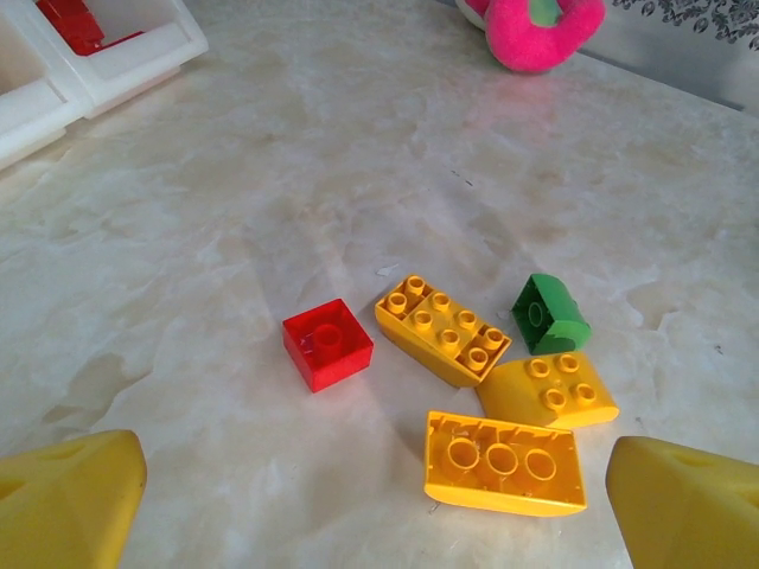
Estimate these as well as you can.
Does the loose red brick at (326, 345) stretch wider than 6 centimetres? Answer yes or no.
No.

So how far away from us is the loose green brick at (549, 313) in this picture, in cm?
Approximately 23.4 centimetres.

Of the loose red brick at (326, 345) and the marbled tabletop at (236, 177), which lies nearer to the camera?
The loose red brick.

